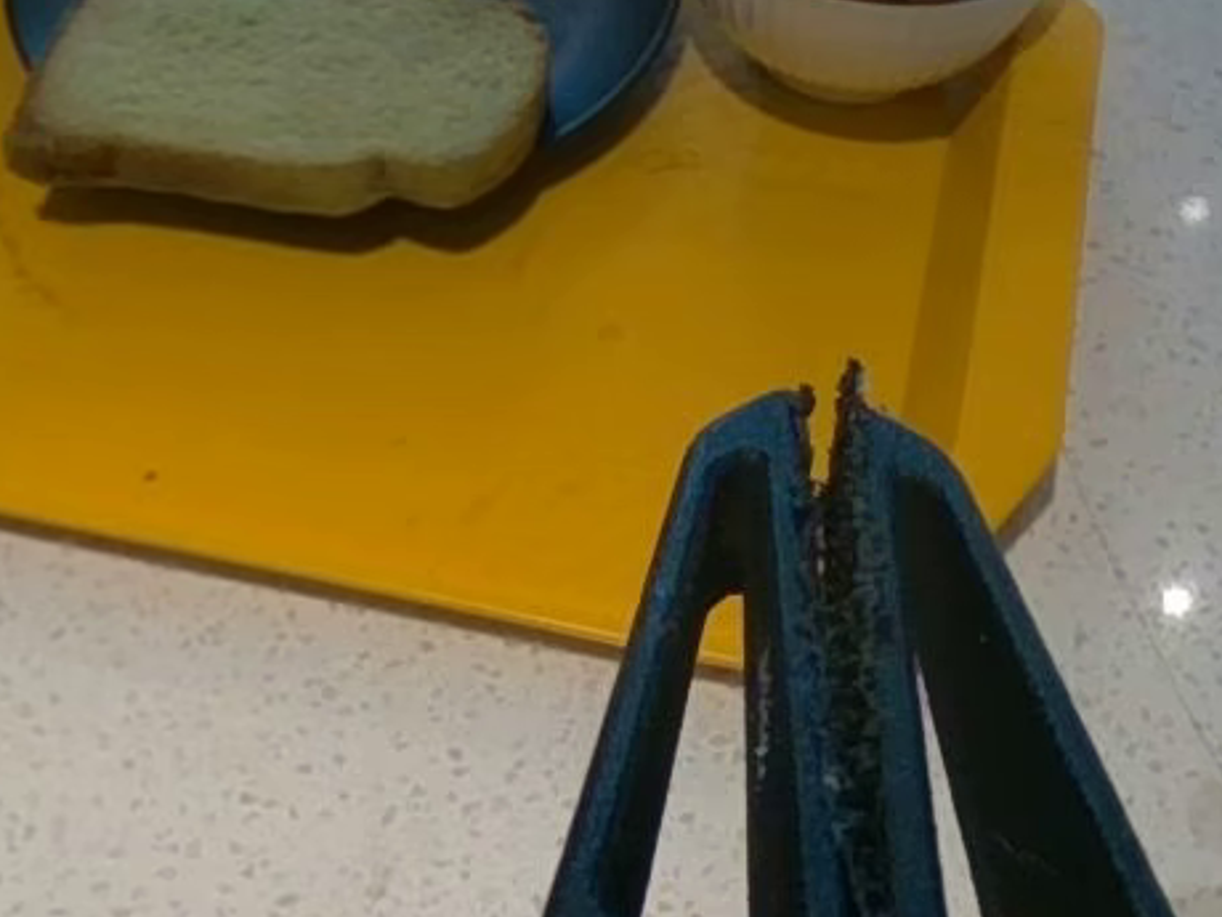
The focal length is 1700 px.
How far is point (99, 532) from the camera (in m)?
0.402
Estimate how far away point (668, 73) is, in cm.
51.4
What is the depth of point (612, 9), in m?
0.511
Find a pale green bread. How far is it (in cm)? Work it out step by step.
Location: (290, 78)
Endpoints: (53, 47), (543, 109)
Apparent size = √((543 - 53)² + (109 - 47)²) = 494 px
Actual size ≈ 13.7 cm
Distance from the camera = focal length × actual size / apparent size = 1700 × 13.7 / 494 = 47.1 cm
